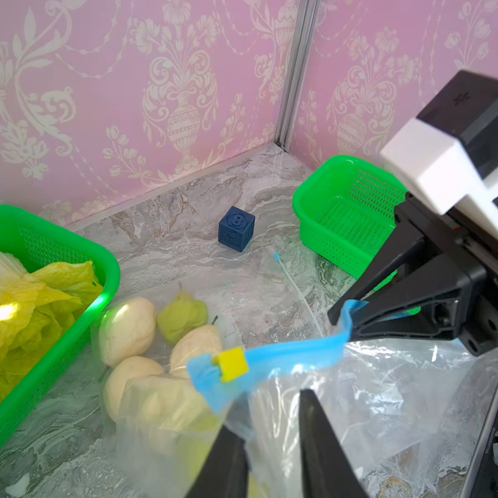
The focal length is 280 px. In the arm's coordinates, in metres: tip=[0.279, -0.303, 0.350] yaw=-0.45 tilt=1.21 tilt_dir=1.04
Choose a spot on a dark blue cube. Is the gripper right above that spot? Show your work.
Dark blue cube: pixel (236, 229)
Spot straight below the gripper: (222, 481)
Offset right in the image ≈ -0.019 m, after correcting for the viewing angle (in raw pixels, the point is right of the landing spot)
Offset up in the image ≈ 0.347 m
Image right, in the arm's axes = (cos(yaw), sin(yaw)) = (cos(-0.45), sin(-0.45)) = (0.900, -0.435)
Image up, in the arm's axes = (-sin(yaw), cos(yaw)) = (0.435, 0.900)
Move = offset right × image right + offset up × image up = -0.019 × (0.900, -0.435) + 0.347 × (0.435, 0.900) = (0.134, 0.321) m
Target = tip + move = (0.279, -0.303) + (0.134, 0.321) = (0.413, 0.018) m
Length of the move = √(0.134² + 0.321²) = 0.348 m
Lined up (within 0.02 m)? 0.348 ≥ 0.02, so no
